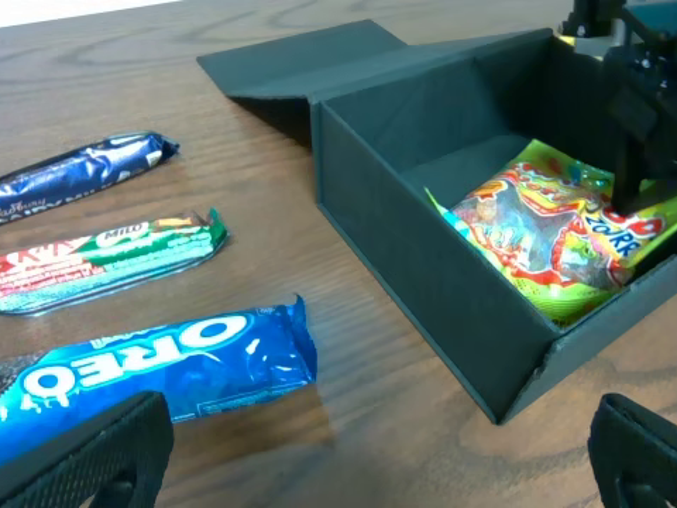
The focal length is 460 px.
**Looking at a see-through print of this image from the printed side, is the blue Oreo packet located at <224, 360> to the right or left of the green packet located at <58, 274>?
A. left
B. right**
B

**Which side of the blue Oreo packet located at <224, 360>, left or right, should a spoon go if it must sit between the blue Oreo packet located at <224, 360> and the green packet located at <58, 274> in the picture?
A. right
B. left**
B

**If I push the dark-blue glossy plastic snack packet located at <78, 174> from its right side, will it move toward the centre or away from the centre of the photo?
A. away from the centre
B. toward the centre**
A

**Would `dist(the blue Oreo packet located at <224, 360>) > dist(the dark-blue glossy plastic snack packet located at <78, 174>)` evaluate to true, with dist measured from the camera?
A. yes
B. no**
B

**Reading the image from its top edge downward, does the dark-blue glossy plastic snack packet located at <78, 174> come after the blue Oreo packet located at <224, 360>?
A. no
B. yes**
A

